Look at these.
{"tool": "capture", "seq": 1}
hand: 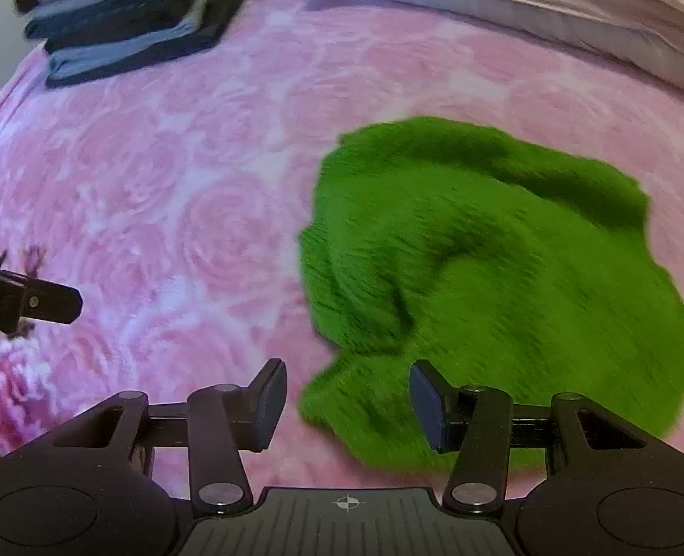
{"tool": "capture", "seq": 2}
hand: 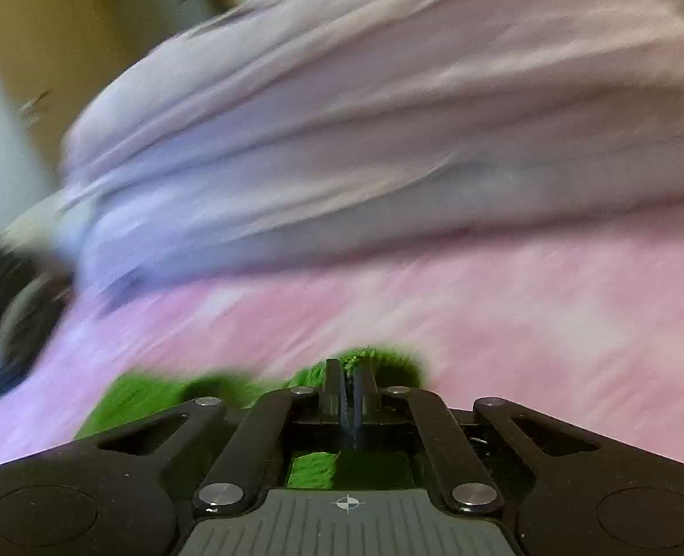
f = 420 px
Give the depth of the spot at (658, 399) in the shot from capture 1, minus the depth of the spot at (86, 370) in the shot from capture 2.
-15.5 cm
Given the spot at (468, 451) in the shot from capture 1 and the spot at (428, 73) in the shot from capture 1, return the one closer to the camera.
the spot at (468, 451) in the shot from capture 1
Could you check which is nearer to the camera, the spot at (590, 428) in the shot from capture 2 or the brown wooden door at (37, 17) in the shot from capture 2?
the spot at (590, 428) in the shot from capture 2
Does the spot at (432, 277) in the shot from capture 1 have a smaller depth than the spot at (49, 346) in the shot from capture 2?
yes
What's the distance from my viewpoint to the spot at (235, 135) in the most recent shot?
about 38.0 cm
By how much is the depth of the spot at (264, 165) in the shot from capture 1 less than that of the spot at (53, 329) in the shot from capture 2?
12.3 cm
